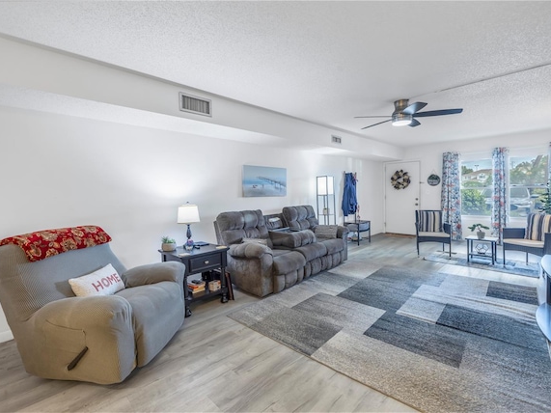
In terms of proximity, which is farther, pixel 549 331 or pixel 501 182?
pixel 501 182

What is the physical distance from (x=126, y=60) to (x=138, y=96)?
384mm

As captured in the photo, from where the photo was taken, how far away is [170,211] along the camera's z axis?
356 cm

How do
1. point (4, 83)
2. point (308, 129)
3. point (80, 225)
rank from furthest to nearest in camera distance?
point (308, 129) → point (80, 225) → point (4, 83)

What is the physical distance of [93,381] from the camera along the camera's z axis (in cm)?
182

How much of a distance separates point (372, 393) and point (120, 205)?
10.1 feet

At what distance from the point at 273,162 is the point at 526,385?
4.16 metres

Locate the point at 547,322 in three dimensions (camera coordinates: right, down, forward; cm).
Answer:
(254, 109, 250)

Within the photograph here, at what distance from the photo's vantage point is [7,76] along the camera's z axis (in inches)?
81.0

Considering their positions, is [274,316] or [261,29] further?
[274,316]

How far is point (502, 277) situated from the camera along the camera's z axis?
393 cm

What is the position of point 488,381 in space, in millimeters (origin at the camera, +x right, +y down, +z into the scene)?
(1472, 1211, 1852)

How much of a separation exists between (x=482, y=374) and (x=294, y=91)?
315cm

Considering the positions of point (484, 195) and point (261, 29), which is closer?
point (261, 29)

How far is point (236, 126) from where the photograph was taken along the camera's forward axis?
3.55 m

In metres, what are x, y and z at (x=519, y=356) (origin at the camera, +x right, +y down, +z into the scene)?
(1.92, 1.18, 2.11)

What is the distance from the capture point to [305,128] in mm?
4561

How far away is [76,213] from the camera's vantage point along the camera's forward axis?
2823 mm

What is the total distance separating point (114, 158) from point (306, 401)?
10.1ft

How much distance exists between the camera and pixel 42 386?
188 cm

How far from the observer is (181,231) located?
3684mm

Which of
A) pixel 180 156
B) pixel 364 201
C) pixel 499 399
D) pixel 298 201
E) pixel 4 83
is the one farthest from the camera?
pixel 364 201

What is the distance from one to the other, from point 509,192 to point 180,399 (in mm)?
7562
